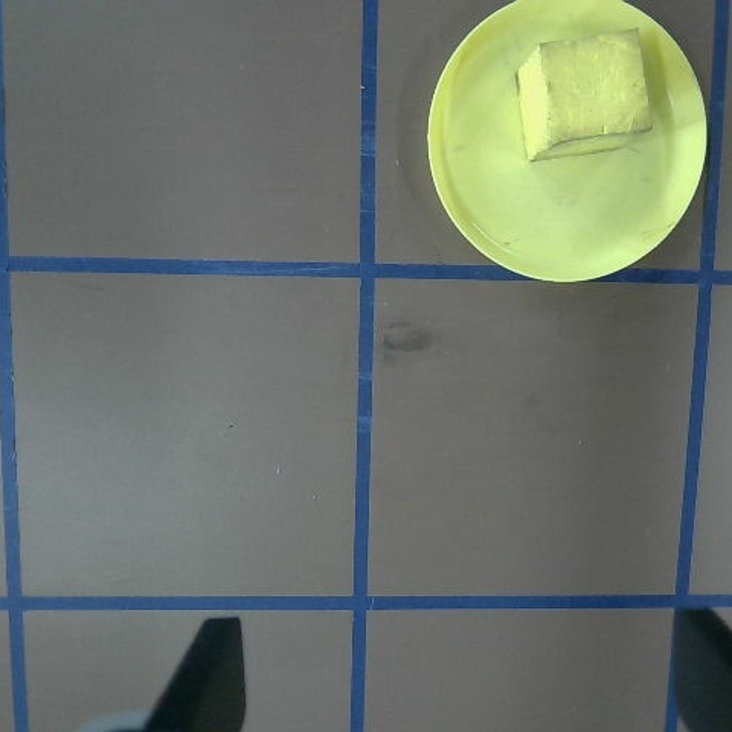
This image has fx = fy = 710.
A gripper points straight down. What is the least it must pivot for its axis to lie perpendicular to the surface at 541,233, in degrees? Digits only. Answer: 5
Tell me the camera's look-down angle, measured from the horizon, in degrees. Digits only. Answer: 83
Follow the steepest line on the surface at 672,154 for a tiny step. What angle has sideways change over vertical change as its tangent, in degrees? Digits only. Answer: 67
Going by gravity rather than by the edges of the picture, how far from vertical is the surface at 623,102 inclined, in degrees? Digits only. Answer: 88
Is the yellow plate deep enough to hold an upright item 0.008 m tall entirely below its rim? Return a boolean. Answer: true
